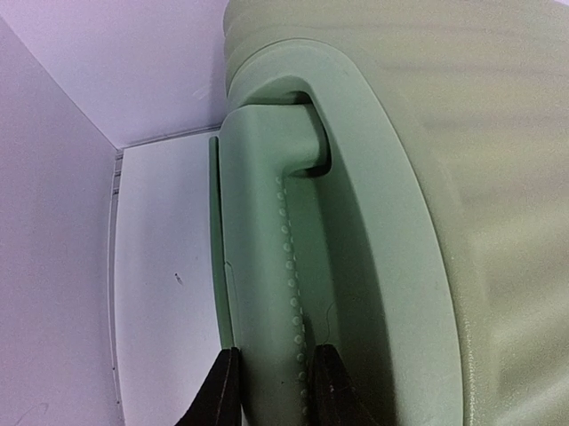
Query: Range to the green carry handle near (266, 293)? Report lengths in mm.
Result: 82 millimeters
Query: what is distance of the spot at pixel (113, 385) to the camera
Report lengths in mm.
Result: 294 millimeters
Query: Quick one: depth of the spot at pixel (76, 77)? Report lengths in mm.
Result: 277 millimeters
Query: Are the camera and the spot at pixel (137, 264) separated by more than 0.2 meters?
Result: Yes
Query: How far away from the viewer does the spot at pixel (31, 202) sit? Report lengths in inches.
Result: 9.2 inches
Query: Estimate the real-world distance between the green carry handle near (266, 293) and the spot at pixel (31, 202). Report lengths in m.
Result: 0.286 meters
